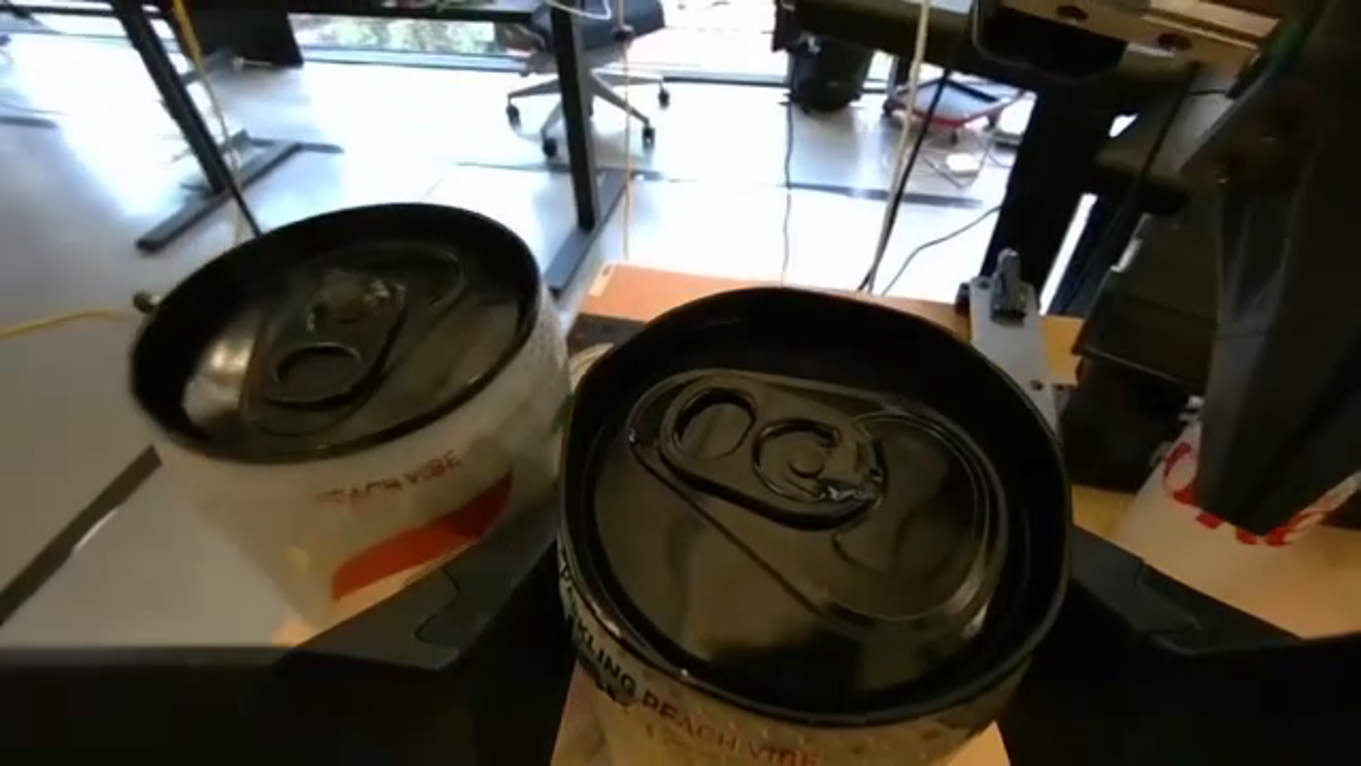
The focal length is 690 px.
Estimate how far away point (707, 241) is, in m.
2.18
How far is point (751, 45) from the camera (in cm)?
306.3
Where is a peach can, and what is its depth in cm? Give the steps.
Pixel: (809, 533)
Edges: (560, 526), (1068, 526)
Apparent span = 1068 - 560 = 508 px
Physical span ≈ 5.7 cm
Depth = focal length · physical span / apparent span = 690 · 5.7 / 508 = 7.7 cm
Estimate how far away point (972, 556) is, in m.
0.07
